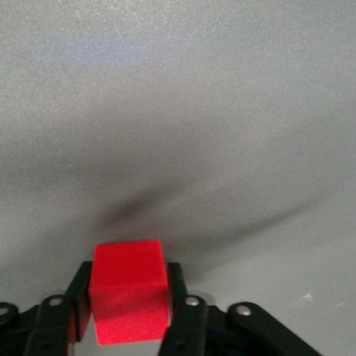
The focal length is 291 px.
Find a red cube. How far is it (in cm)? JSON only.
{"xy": [128, 292], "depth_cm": 12.9}
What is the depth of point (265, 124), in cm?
13.9
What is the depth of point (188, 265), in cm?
16.2
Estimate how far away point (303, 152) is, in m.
0.14
